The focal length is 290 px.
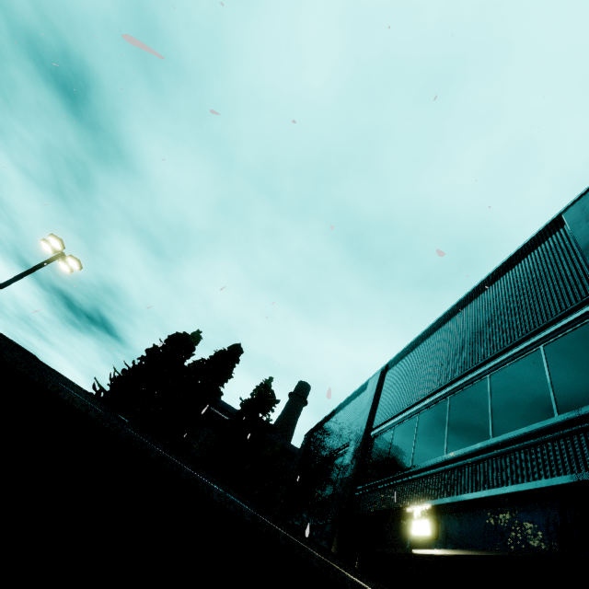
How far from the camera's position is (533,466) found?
3859mm

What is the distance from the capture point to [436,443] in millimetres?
6191

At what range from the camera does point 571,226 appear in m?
5.39

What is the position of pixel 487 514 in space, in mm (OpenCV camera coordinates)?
(2678, 3061, 4090)

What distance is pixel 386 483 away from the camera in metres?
6.90

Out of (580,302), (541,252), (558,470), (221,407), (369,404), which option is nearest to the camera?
(558,470)

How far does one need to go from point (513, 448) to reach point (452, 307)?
14.6ft

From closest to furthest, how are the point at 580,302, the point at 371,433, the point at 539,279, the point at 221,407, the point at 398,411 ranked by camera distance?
the point at 580,302, the point at 539,279, the point at 398,411, the point at 371,433, the point at 221,407

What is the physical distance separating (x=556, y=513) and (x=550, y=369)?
2.08 meters

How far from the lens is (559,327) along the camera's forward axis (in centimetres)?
468

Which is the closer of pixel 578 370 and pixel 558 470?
pixel 558 470

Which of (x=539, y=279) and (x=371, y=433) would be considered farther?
(x=371, y=433)

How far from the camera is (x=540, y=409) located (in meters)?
4.36

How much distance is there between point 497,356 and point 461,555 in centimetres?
331

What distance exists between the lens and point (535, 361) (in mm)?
4938

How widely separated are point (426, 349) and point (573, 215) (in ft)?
15.5

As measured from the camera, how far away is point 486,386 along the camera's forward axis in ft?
18.7

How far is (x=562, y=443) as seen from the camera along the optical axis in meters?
3.67

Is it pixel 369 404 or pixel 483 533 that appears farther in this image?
pixel 369 404

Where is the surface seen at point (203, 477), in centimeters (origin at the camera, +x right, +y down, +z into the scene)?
(-110, 221, 357)

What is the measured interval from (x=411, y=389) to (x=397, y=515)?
10.9 ft

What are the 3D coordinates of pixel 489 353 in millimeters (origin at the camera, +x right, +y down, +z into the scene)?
(3937, 1201, 5957)

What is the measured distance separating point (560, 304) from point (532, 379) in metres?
1.36
